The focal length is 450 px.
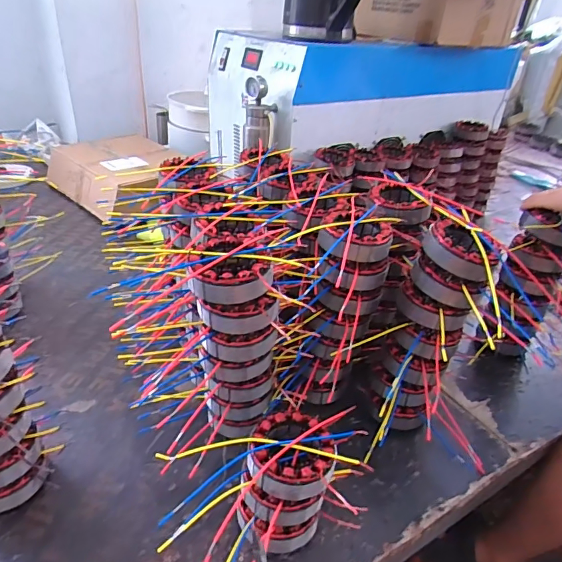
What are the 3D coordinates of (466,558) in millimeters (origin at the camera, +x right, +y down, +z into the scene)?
(326, 487, 782)

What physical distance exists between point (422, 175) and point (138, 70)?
105.4 centimetres

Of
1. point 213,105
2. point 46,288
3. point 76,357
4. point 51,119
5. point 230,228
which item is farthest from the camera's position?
point 51,119

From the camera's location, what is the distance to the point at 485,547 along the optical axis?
77.4 centimetres

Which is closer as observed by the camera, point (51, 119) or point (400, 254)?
point (400, 254)

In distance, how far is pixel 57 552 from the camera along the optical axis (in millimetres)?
447

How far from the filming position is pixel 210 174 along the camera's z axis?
657 millimetres

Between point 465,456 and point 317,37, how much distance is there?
81.3cm

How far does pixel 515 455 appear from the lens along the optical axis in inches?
22.91

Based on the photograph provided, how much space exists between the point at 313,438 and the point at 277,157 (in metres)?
0.47

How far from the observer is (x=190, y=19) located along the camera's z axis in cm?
152.3

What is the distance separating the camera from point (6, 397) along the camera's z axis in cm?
42.4

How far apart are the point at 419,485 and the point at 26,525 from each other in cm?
44.1

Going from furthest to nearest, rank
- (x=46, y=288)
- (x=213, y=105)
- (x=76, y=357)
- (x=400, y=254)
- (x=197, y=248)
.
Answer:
1. (x=213, y=105)
2. (x=46, y=288)
3. (x=76, y=357)
4. (x=400, y=254)
5. (x=197, y=248)

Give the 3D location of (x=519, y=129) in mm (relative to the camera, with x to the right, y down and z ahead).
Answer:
(1131, -719, 2109)

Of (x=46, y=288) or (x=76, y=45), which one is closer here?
(x=46, y=288)

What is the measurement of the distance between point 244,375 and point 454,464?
0.948 feet

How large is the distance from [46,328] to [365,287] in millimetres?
540

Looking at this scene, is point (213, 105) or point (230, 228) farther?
point (213, 105)

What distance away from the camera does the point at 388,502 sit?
1.672 ft

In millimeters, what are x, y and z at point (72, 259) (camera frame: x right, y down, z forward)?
(-449, -47, 960)

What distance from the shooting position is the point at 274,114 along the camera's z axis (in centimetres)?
92.9

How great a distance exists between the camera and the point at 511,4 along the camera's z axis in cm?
99.8
